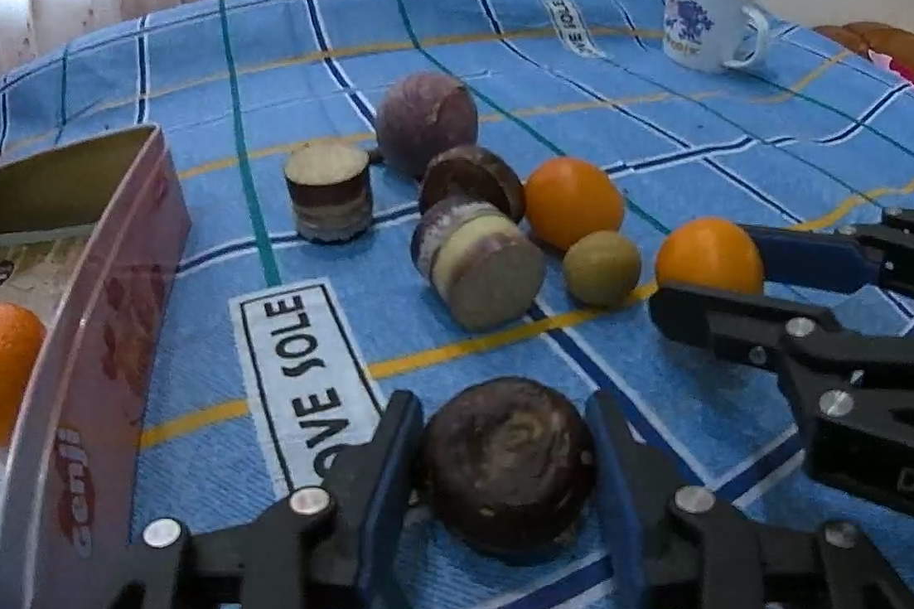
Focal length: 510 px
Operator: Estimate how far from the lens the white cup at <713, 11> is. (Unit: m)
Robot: 0.400 m.
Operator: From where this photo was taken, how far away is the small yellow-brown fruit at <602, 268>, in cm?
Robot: 16.3 cm.
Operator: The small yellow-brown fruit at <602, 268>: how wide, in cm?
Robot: 2.7 cm.
